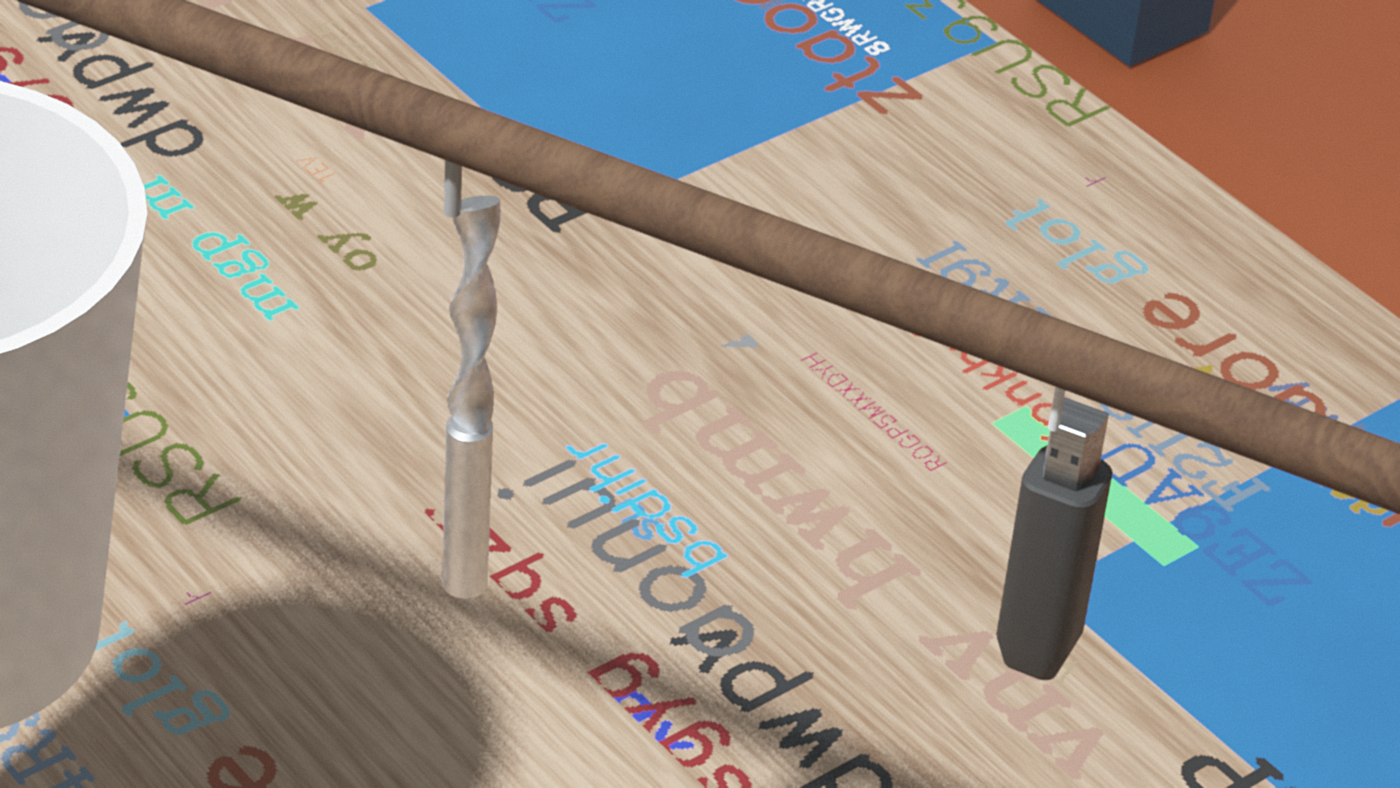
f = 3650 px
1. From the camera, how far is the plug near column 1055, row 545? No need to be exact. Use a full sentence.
The photo places the plug near column 1055, row 545 at a depth of 0.59 m.
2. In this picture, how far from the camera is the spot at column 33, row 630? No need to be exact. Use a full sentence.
The distance from the camera to the spot at column 33, row 630 is 0.66 m.
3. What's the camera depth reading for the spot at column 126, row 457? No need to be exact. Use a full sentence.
The spot at column 126, row 457 is at a depth of 0.84 m.
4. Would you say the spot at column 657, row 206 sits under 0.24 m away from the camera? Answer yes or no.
No
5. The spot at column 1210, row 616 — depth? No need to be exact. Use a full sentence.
In camera coordinates, the spot at column 1210, row 616 has a depth of 0.83 m.
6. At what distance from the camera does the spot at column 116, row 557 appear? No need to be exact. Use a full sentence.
The spot at column 116, row 557 is at a depth of 0.82 m.
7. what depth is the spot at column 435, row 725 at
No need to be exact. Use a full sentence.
The camera is separated from the spot at column 435, row 725 by 0.79 m.
